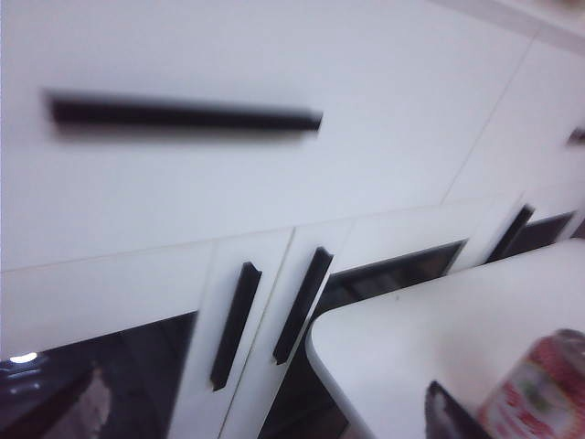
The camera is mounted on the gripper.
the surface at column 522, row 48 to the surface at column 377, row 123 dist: 16.0 centimeters
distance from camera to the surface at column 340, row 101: 27.4 centimeters
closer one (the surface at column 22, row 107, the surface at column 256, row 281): the surface at column 22, row 107
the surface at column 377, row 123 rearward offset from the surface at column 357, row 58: 4.7 centimeters
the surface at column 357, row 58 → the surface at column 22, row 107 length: 18.4 centimeters
